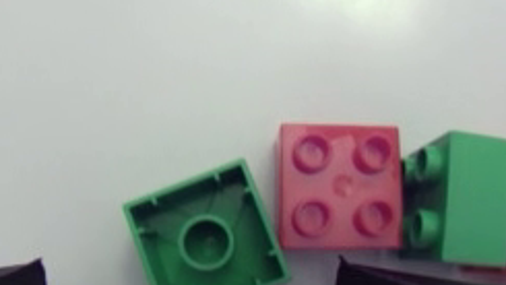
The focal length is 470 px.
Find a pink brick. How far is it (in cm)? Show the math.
Pixel: (337, 184)
Edges: (339, 124), (339, 248)
Size in pixels = 248 - 124 = 124 px
Real size: about 3.0 cm
Distance = focal length * real size / size in pixels = 470 * 3.0 / 124 = 11.4 cm
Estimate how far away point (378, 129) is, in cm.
11.1
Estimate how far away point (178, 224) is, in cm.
11.9
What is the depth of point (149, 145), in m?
0.14
